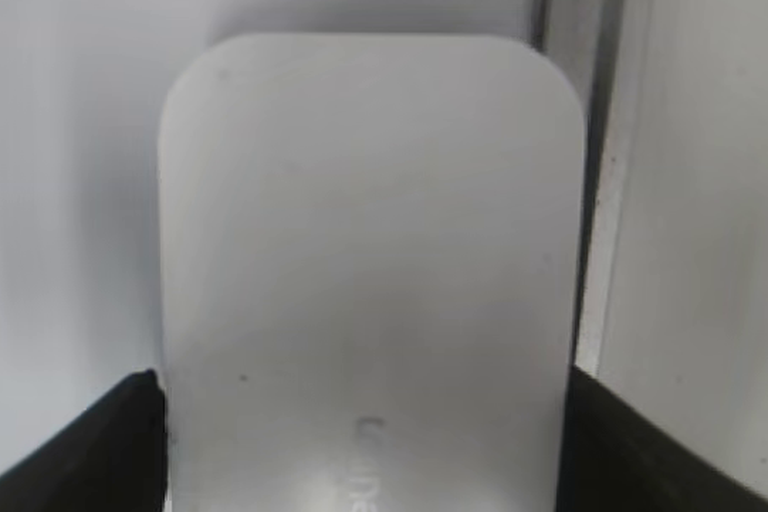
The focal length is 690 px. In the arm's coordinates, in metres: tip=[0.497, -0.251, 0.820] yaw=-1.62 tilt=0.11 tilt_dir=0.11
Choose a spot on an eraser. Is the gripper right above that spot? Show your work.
Eraser: at (361, 341)
Going straight down, the gripper lands at: (350, 416)
Gap right in the picture ~ 0.001 m
Gap up in the picture ~ 0.020 m
Picture right, in the arm's axes = (cos(yaw), sin(yaw)) = (cos(-1.62), sin(-1.62)) = (-0.049, -0.999)
Picture up, in the arm's axes = (-sin(yaw), cos(yaw)) = (0.999, -0.049)
Move = gap right * picture right + gap up * picture up = 0.001 * (-0.049, -0.999) + 0.020 * (0.999, -0.049) = (0.020, -0.002) m
Goal = tip + move = (0.497, -0.251) + (0.020, -0.002) = (0.517, -0.253) m
Distance to move = sqrt(0.020**2 + (-0.002)**2) = 0.02010 m
Lined up (within 0.02 m)? 0.02010 >= 0.02, so no
